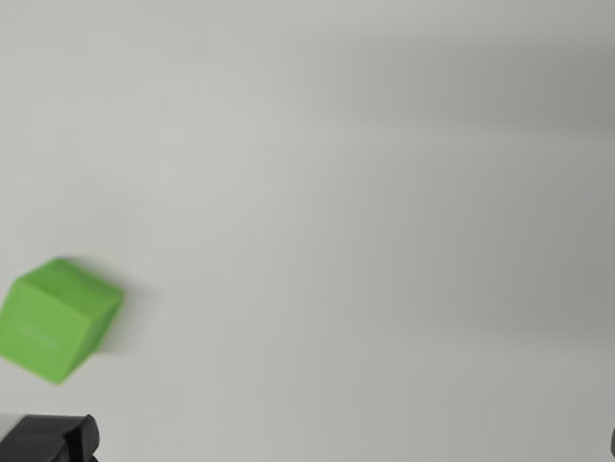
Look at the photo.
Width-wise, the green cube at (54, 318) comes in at 0.069 m.
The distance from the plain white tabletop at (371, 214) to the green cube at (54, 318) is 0.216 m.
